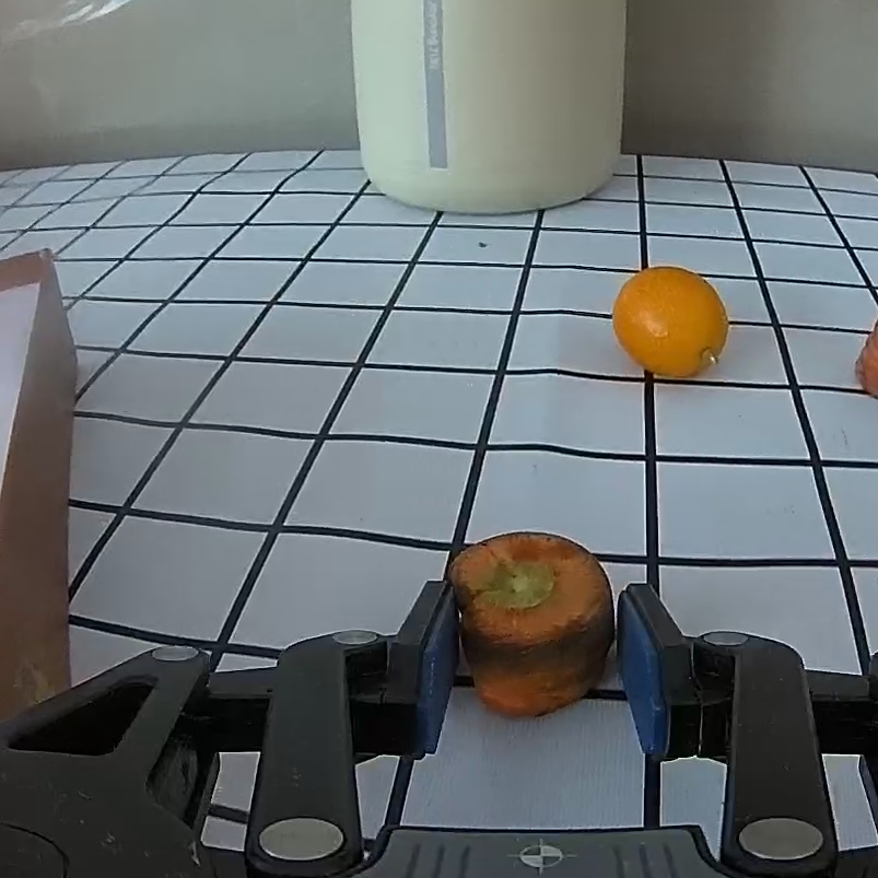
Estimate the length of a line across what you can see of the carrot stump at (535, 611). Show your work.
Actual span ≈ 3.5 cm
Edge pixels: (520, 533), (555, 712)
Span in pixels = √((555 - 520)² + (712 - 533)²) = 182 px
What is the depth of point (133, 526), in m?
0.198
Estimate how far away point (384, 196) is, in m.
0.387
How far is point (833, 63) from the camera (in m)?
0.441
